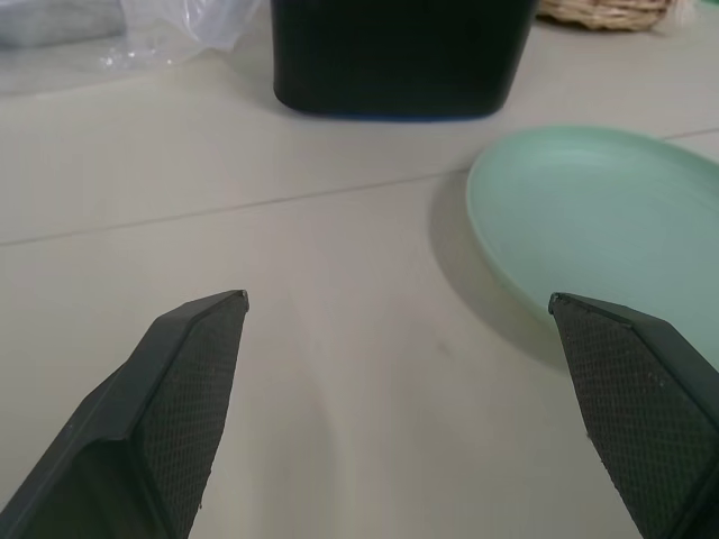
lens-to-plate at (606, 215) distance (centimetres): 27.0
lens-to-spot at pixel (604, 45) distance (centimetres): 46.4
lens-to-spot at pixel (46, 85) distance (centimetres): 35.0
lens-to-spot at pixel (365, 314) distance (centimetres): 21.5
